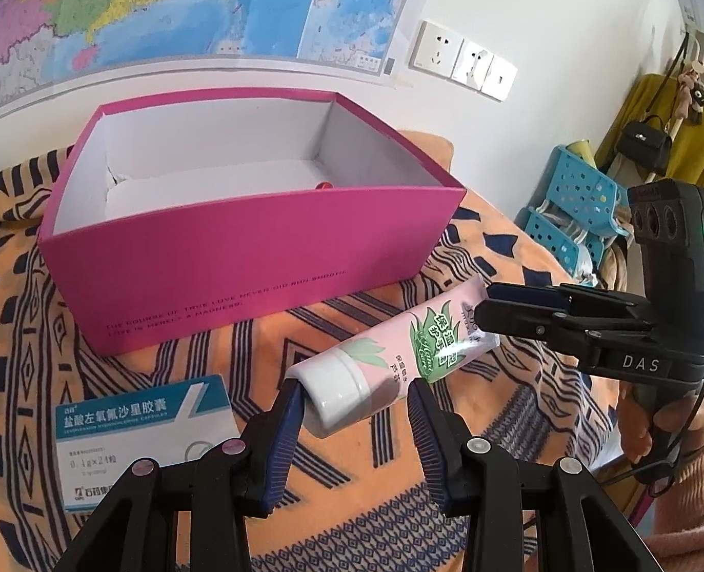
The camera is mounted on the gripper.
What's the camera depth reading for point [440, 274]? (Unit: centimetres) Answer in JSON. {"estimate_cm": 31.2}
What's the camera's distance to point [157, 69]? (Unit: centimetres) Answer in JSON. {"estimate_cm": 25.3}
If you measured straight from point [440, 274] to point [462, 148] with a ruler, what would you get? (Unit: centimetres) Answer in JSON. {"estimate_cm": 39.7}
